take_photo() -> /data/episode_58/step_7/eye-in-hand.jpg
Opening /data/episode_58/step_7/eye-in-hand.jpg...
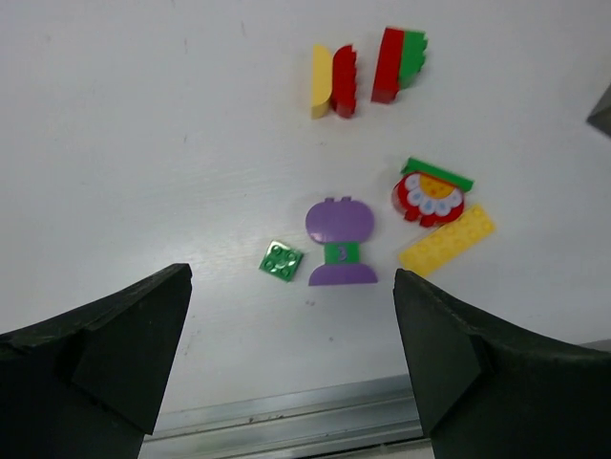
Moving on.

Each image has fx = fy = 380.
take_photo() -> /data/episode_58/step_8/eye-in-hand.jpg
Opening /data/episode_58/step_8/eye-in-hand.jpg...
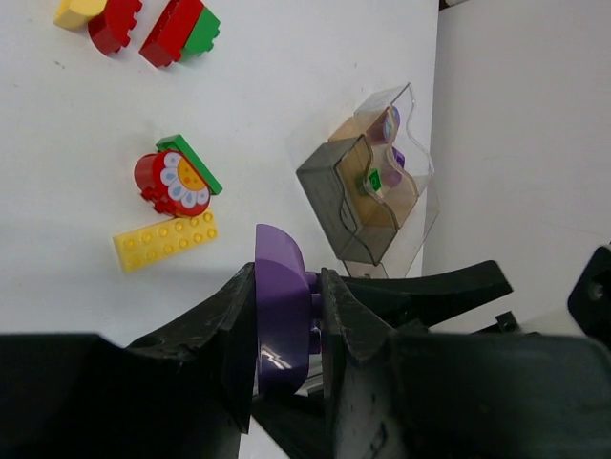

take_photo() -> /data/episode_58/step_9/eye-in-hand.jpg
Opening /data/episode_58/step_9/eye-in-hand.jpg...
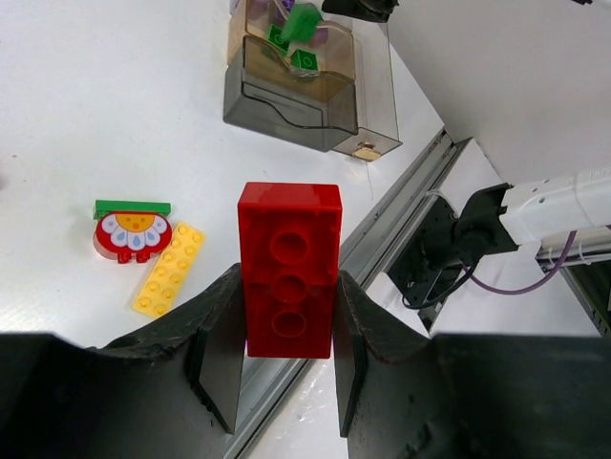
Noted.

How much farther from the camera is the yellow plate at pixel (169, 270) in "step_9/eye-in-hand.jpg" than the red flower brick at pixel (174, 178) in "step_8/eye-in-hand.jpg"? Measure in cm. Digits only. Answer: 4.8
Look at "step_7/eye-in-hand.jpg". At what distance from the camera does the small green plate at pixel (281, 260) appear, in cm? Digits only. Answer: 35.7
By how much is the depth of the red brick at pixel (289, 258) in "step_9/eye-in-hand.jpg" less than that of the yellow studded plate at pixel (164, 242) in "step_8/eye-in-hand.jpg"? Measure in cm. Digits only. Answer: 20.8
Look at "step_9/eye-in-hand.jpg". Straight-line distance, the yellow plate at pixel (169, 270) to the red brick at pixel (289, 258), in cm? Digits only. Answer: 27.0
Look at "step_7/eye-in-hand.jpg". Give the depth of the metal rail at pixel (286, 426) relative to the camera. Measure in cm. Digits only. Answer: 36.8
